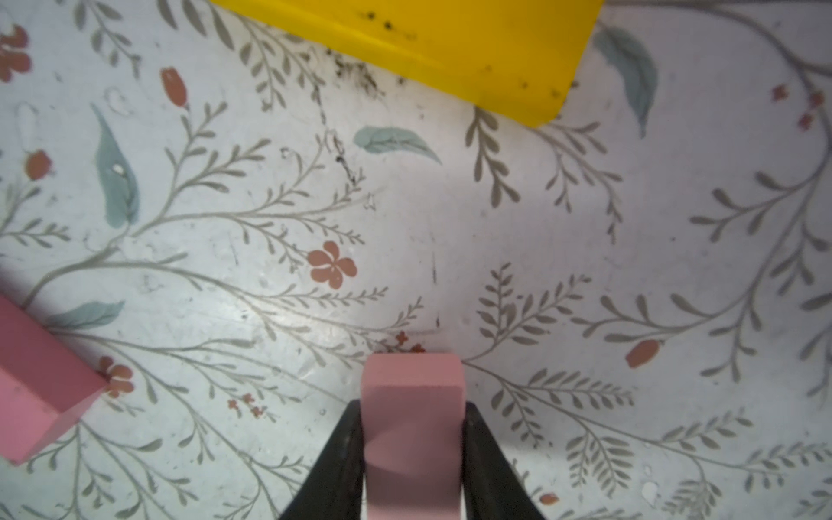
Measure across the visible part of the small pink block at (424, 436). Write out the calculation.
True size ≈ 2.8 cm
Edges: (364, 436), (462, 436)
Apparent size = 462 - 364 = 98 px
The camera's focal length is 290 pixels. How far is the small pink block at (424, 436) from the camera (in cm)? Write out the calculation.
Distance = focal length · true size / apparent size = 290 · 2.8 / 98 = 8.3 cm
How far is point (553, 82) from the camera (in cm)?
6.4
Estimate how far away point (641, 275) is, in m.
0.088
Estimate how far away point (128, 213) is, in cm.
8.9
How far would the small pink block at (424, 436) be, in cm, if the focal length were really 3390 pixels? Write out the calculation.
Distance = focal length · true size / apparent size = 3390 · 2.8 / 98 = 96.9 cm
